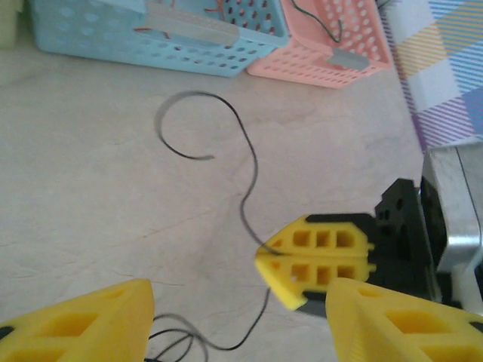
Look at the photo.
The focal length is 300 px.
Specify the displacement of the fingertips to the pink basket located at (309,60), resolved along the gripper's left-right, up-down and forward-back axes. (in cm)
8.5 right, 4.9 up, 30.3 forward
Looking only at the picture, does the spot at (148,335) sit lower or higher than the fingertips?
lower
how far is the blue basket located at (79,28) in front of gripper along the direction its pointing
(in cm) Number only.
16.6
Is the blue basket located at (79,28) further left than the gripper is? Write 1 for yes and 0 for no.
1
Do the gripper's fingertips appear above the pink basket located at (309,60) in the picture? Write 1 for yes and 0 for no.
0
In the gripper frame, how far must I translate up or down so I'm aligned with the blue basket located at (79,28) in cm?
7.9 up
